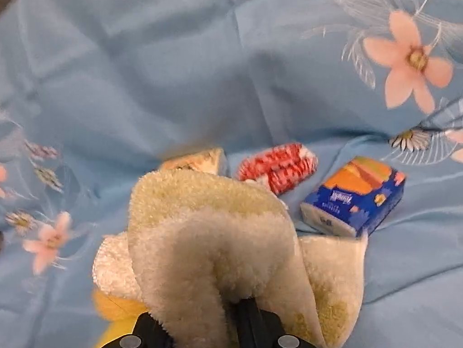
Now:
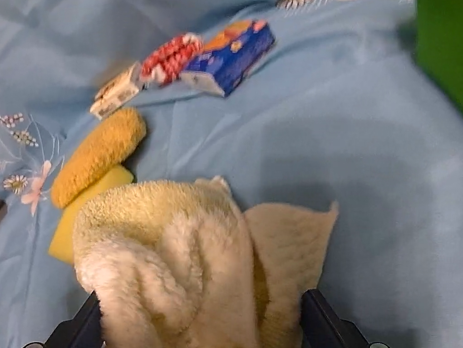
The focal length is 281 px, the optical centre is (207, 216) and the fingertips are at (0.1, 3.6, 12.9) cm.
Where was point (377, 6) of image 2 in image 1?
out of view
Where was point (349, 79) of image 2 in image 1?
out of view
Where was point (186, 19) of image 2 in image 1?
[301, 126]
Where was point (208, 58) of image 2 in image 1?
[348, 203]
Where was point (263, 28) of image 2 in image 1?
[401, 182]
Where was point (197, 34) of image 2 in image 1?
[311, 150]
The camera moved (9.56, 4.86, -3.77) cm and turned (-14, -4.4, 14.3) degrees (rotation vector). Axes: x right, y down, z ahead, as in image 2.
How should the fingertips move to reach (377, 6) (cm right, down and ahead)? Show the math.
Match in image 1: out of view, so can't triangulate
Estimated depth ≈ 13.6 cm
Right of the camera ≈ 12.8 cm
Down from the camera ≈ -15.8 cm
Offset = (right, down, depth) - fingertips = (12.8, -15.8, 13.6) - (0.1, 3.6, 12.9) = (12.7, -19.4, 0.7) cm
Between the fingers? no
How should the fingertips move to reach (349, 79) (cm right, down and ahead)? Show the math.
Match in image 1: out of view, so can't triangulate
Estimated depth ≈ 14.1 cm
Right of the camera ≈ 8.7 cm
Down from the camera ≈ -8.4 cm
Offset = (right, down, depth) - fingertips = (8.7, -8.4, 14.1) - (0.1, 3.6, 12.9) = (8.6, -12.0, 1.2) cm
Between the fingers? no
